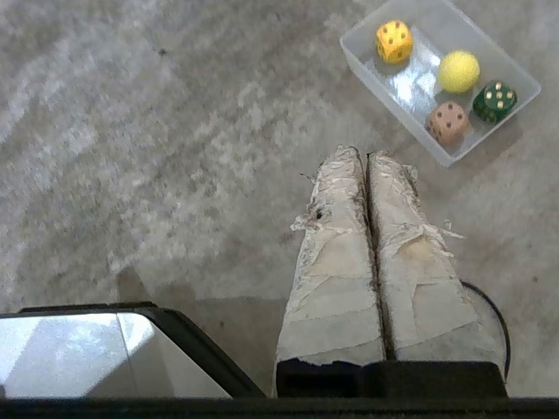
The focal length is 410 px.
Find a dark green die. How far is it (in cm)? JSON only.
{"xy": [495, 102], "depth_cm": 63.1}
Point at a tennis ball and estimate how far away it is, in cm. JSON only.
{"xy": [458, 71], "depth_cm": 64.2}
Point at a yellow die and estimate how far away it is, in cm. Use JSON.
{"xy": [394, 41], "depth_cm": 66.9}
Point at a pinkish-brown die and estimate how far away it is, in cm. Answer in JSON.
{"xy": [447, 123], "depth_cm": 63.1}
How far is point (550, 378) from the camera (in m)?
0.590
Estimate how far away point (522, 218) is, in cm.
64.0
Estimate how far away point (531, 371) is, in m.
0.594
